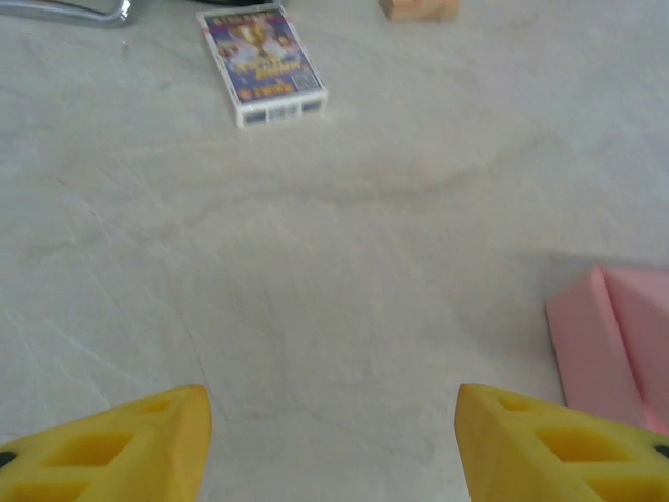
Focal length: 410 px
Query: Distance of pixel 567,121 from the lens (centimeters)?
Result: 31.0
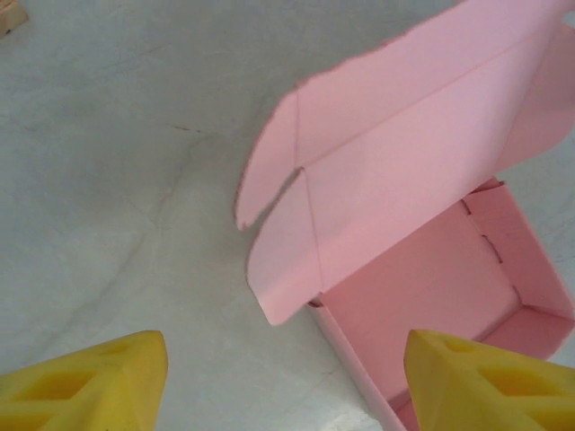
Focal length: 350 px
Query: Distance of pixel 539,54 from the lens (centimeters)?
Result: 16.2
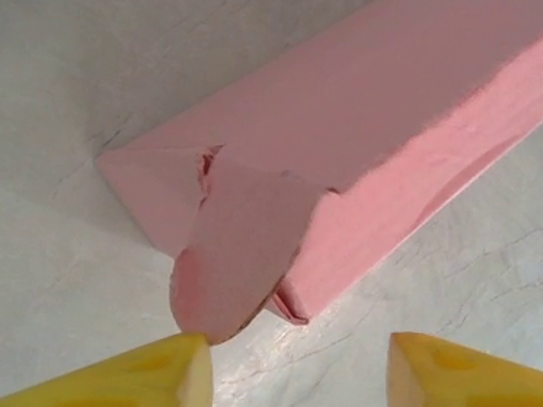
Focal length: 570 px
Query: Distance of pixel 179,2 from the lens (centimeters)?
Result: 20.9
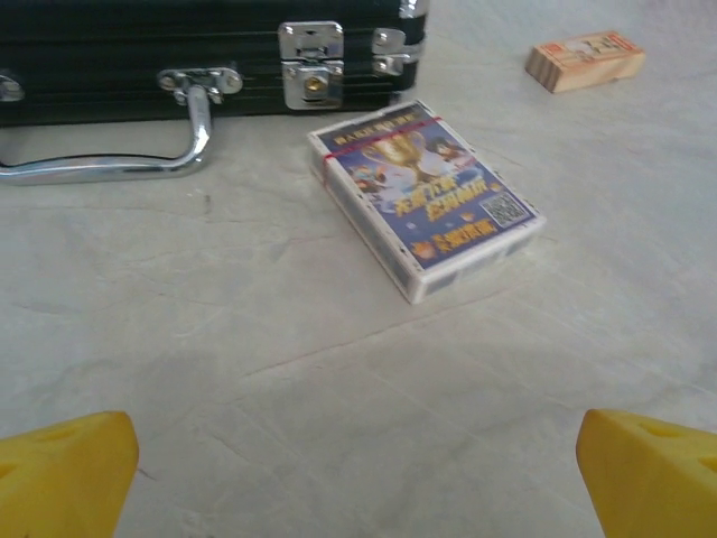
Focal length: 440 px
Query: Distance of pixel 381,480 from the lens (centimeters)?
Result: 12.9
